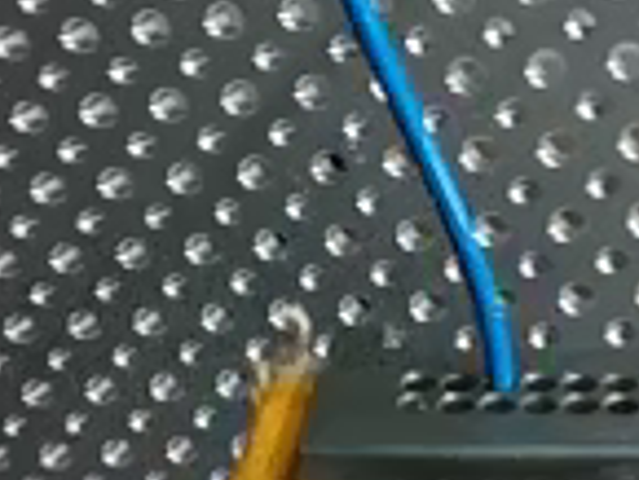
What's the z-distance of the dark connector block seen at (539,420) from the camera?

approximately 4.5 inches

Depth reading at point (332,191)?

approximately 13.5 inches

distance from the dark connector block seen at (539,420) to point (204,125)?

approximately 9.7 inches

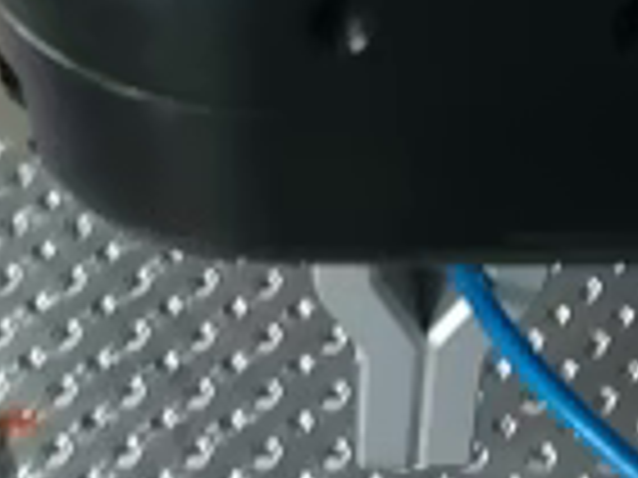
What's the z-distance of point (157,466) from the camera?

approximately 15.3 inches

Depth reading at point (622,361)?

approximately 16.4 inches

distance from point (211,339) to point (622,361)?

approximately 4.9 inches

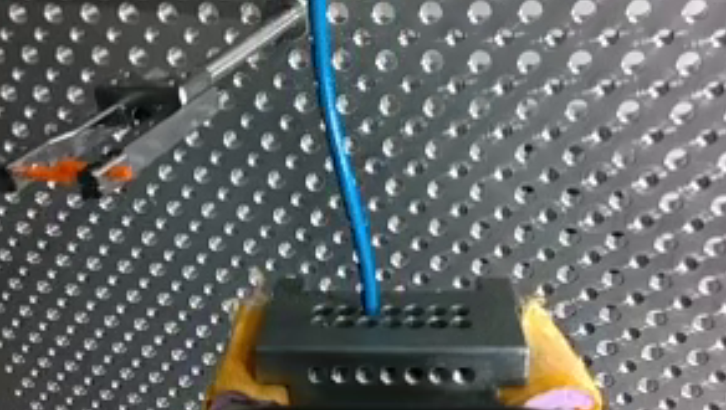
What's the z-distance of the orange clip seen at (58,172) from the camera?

approximately 7.4 inches

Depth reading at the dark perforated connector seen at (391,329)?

approximately 4.6 inches

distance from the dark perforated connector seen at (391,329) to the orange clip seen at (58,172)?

approximately 4.4 inches

